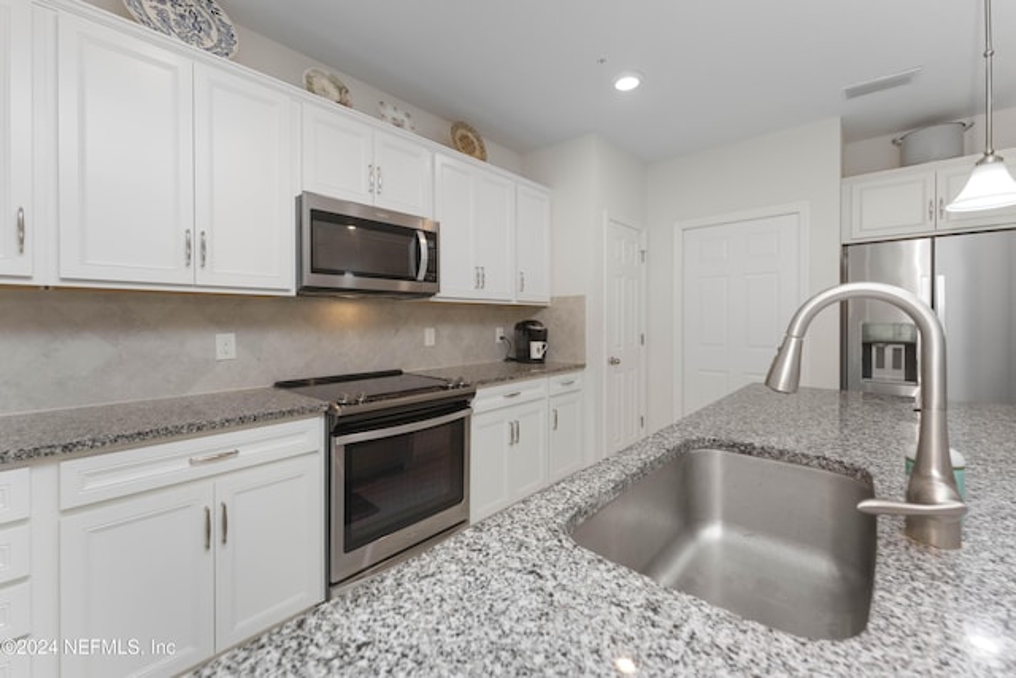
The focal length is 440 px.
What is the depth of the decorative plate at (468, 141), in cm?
304.7
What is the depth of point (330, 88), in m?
2.279
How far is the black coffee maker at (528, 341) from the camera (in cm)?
334.6
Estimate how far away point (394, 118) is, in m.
2.606
